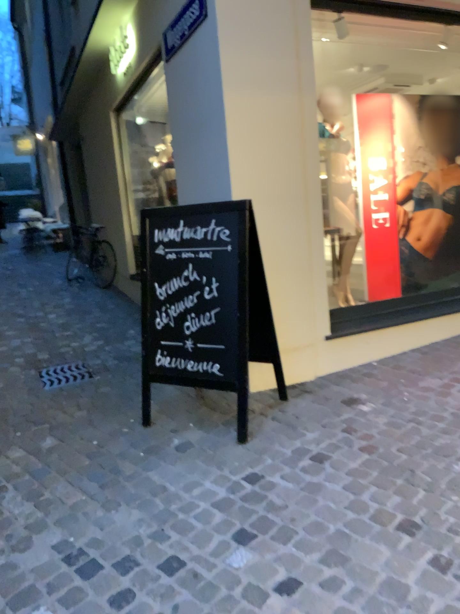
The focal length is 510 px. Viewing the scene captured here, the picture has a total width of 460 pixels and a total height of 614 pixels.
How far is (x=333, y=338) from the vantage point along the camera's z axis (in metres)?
3.56

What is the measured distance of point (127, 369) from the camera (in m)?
3.94

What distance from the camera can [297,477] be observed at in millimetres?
2260

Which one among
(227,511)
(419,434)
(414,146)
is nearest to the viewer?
(227,511)

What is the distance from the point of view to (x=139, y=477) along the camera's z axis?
2.38 metres

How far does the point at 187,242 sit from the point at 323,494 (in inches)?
56.2

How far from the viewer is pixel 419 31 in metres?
4.05

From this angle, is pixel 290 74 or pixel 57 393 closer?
pixel 290 74

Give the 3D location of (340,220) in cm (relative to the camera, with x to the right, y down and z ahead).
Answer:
(89, -64, 412)

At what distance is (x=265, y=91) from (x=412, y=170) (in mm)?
2086

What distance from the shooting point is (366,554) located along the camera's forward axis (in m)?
1.74

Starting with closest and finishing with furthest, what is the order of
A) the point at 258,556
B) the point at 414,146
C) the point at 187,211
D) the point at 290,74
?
the point at 258,556, the point at 187,211, the point at 290,74, the point at 414,146

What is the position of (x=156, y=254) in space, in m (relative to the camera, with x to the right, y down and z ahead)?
(-0.41, -0.26, 2.88)

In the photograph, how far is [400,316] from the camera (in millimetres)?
3840

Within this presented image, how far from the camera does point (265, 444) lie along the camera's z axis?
259 centimetres

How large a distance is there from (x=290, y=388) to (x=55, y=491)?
158cm

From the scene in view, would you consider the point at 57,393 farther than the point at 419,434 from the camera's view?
Yes

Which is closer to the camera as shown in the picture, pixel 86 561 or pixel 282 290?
pixel 86 561

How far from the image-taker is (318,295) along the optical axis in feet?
11.3

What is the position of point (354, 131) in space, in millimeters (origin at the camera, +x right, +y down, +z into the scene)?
(1070, -1433, 4375)

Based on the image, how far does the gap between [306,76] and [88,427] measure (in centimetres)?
251

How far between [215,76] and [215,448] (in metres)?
2.14

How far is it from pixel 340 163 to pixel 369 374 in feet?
5.89
